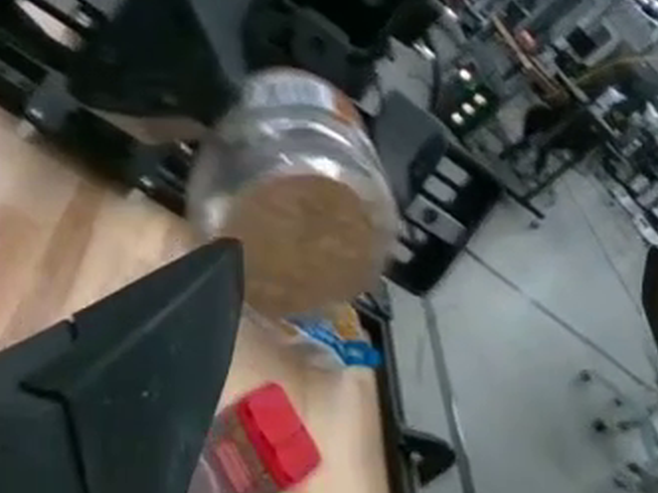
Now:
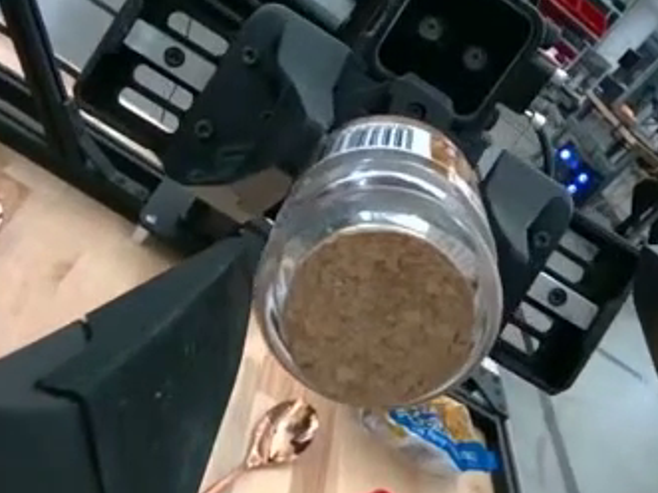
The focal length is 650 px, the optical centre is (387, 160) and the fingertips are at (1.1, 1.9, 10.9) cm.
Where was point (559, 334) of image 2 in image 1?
[428, 247]
